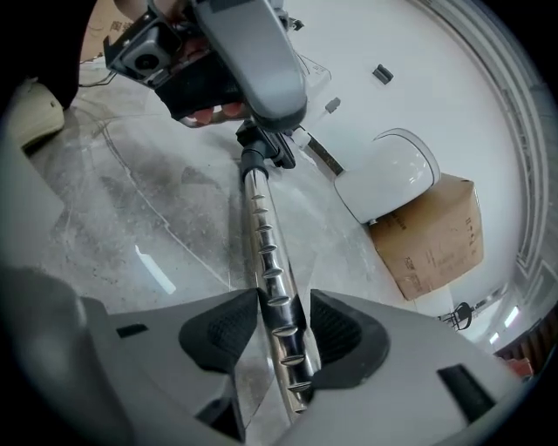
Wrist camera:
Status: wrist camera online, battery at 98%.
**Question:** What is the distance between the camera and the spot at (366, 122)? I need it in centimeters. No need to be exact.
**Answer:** about 93cm

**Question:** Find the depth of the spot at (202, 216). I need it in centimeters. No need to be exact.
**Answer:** about 13cm

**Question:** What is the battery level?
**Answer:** 98%

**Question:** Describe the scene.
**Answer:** A wide-angle view looks past a gripper's pale jaws with dark pads, which are around a shiny metal tube. A hand holds a grey and black device at the tube's far end. Behind them are a grey, marked floor, a white rounded object and a cardboard box.

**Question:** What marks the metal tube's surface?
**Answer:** A row of evenly spaced notches or ridges runs along it.

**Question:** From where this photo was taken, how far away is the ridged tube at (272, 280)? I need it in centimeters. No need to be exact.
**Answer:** about 11cm

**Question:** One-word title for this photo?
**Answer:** Gripping

